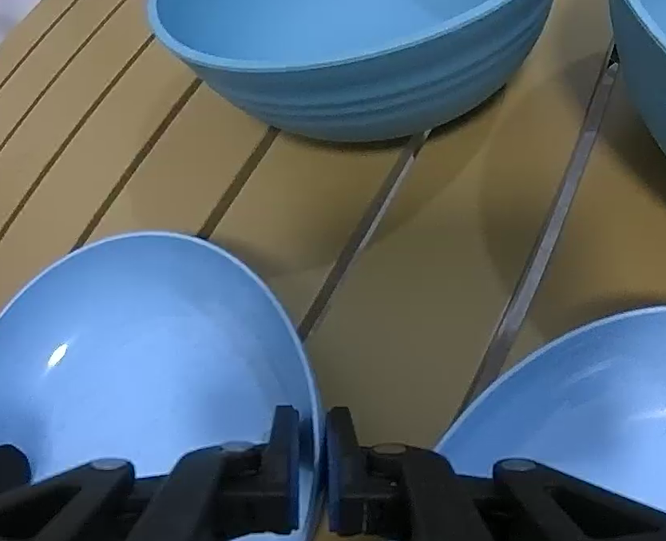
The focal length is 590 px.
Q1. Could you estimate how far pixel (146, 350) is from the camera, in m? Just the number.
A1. 0.186

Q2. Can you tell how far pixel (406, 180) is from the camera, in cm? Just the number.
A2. 21.0

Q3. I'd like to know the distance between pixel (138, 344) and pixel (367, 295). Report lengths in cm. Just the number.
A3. 7.7

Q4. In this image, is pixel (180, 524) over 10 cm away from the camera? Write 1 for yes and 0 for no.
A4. 0

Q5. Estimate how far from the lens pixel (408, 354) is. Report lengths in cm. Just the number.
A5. 18.1

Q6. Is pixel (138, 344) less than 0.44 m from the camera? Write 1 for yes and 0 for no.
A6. 1

